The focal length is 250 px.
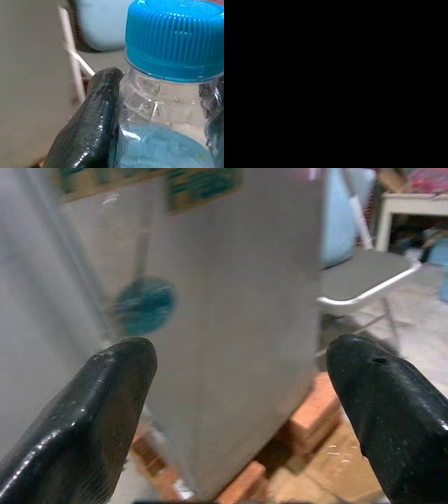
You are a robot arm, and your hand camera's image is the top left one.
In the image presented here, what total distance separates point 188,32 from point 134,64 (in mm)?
21

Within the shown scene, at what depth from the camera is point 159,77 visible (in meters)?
0.067

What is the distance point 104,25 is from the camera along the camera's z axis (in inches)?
37.89

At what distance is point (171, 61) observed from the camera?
0.063 meters

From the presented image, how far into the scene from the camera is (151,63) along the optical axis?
0.067 metres

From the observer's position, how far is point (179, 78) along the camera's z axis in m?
0.066

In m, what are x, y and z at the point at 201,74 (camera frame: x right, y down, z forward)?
(0.024, -0.002, 0.064)

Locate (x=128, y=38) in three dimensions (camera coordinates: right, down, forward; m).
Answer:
(0.005, -0.014, 0.075)

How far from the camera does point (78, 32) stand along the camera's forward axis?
3.283 ft

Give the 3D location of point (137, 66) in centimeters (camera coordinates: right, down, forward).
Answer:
(0.8, -0.5, 7.2)

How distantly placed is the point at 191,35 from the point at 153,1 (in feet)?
0.059

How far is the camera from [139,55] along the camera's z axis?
0.228ft

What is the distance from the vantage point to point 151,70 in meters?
0.068

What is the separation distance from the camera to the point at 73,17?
994mm

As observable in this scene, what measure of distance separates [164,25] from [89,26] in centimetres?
92.6
